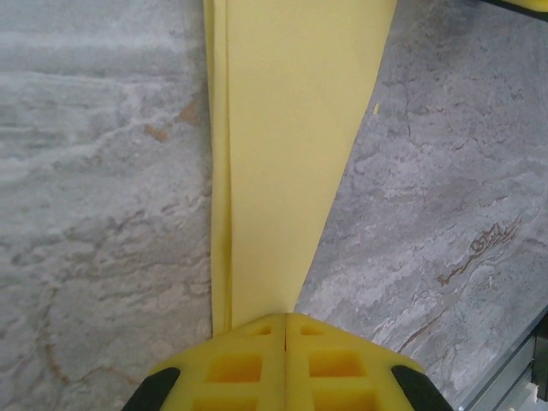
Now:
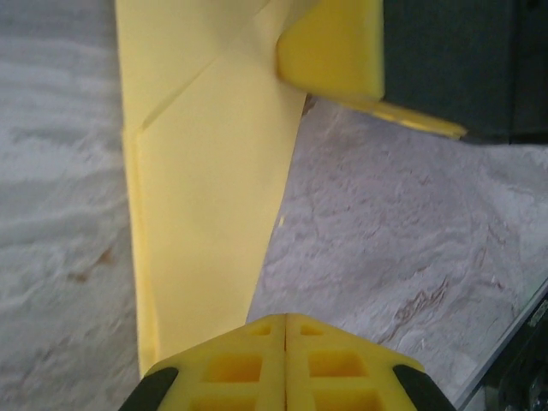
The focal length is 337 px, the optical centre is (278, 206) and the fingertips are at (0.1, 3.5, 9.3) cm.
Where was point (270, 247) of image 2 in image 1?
[362, 138]
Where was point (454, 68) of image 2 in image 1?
out of view
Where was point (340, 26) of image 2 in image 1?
out of view
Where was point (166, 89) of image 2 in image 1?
out of view
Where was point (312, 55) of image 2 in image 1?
out of view
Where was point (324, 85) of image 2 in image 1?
out of view
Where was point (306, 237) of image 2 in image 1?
[397, 136]
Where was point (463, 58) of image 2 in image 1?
out of view
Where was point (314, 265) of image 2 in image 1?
[403, 170]
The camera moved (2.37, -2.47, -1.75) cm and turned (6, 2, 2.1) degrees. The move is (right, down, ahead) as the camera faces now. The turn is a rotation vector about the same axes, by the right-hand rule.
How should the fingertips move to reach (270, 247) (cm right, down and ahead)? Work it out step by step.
Match in image 1: (362, 138)
Lens distortion: small
Without the rotation = (362, 138) rotated by (-6, -2, -2.1) degrees = (347, 172)
Shift in x = 347 - 270 = 77 px
Pixels from centre = 347 - 278 = 69 px
Depth = (focal length * move right - pixels from centre * move ahead) / shift = (337 * 2.37 - 69 * (-1.75)) / 77 = (798.69 - (-120.75)) / 77 = 919.44 / 77 = 11.9 cm
Right of the camera = (x - centre x) * depth / focal length = (270 - 278) * 11.9 / 337 = -0.3 cm
Down from the camera = (y - centre y) * depth / focal length = (247 - 206) * 11.9 / 337 = 1.4 cm
Offset = (right, down, depth) - fingertips = (-0.3, 1.4, 11.9) - (0.1, 3.5, 9.3) = (-0.4, -2.1, 2.6) cm
Would closing now pinch that exact spot? no
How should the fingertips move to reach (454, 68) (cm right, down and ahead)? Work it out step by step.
Match in image 1: out of view, so can't triangulate
Estimated depth: about 8.4 cm
Right of the camera = (x - centre x) * depth / focal length = (454 - 278) * 8.4 / 337 = 4.4 cm
Down from the camera = (y - centre y) * depth / focal length = (68 - 206) * 8.4 / 337 = -3.4 cm
Offset = (right, down, depth) - fingertips = (4.4, -3.4, 8.4) - (0.1, 3.5, 9.3) = (4.3, -6.9, -0.9) cm
Would closing now pinch that exact spot? no
